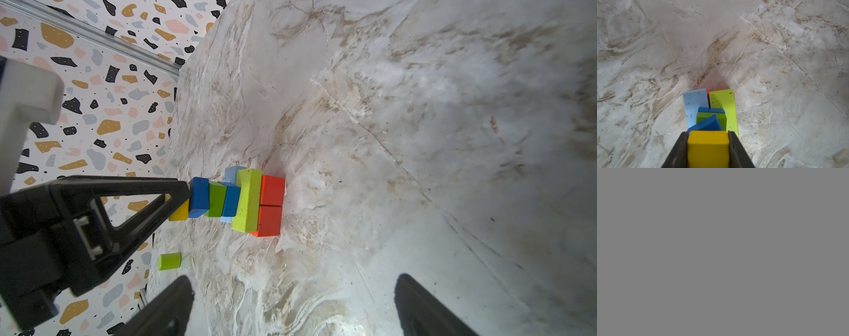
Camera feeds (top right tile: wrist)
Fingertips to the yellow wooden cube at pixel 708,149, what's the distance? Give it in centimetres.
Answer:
1.6 cm
